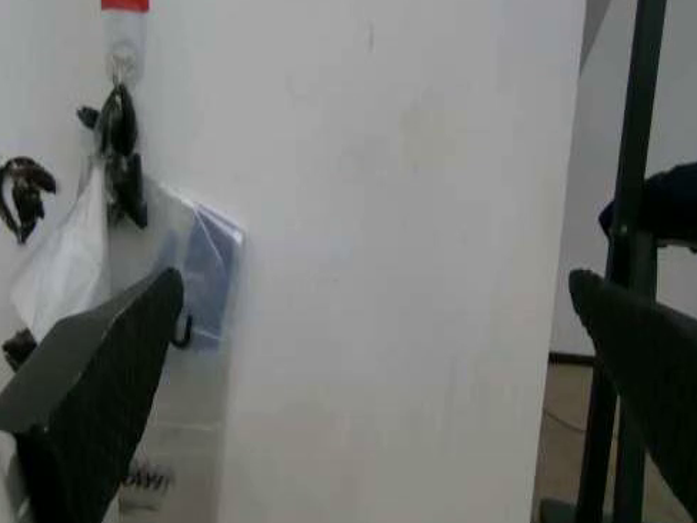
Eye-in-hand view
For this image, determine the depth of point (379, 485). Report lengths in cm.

55.1 cm

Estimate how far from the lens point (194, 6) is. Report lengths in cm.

49.3 cm

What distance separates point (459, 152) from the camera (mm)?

542 mm

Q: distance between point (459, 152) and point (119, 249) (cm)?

38.8 cm

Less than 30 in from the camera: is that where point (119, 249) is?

Yes

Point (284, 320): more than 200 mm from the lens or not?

Yes

